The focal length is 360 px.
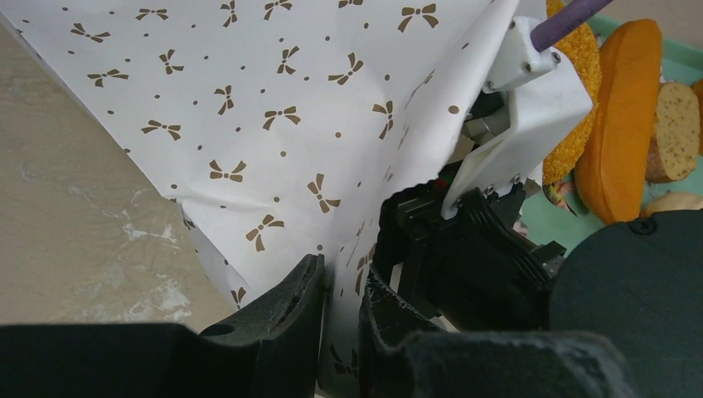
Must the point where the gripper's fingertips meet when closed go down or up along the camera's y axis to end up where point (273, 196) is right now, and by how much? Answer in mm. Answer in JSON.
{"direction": "up", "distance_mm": 27}

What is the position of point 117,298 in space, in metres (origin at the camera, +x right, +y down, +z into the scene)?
(-0.186, 0.075, 0.275)

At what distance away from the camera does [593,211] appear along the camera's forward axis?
34.9 cm

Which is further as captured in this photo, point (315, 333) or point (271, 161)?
point (271, 161)

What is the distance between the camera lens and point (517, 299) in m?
0.140

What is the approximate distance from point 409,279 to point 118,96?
207 mm

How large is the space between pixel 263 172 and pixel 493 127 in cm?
11.0

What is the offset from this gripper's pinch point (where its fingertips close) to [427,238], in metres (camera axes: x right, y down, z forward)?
(0.037, -0.009, 0.001)

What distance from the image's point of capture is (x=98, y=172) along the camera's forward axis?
28.1cm

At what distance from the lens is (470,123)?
0.139 meters

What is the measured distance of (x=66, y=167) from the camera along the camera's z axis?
0.907ft

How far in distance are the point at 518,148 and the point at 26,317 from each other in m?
0.347

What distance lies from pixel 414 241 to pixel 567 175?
11.75 inches

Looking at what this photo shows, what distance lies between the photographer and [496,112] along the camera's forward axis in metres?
0.132

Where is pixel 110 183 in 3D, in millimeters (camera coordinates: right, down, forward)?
(-196, -15, 282)

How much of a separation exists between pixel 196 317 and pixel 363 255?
0.734ft

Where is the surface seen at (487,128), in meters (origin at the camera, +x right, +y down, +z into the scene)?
(0.050, -0.028, 0.135)

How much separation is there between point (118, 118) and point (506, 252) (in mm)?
228

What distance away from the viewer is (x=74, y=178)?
0.277 metres

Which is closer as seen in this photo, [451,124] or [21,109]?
[451,124]

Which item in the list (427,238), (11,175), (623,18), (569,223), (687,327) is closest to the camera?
(687,327)

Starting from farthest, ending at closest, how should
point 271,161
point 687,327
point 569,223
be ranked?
point 569,223 > point 271,161 > point 687,327

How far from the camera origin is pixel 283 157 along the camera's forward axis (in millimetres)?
179

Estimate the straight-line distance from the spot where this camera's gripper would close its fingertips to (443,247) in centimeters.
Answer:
4.8

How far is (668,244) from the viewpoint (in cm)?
7.4

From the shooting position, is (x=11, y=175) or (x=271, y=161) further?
(x=11, y=175)

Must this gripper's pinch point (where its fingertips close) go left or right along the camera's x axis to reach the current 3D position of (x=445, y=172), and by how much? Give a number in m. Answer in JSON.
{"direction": "right", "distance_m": 0.046}
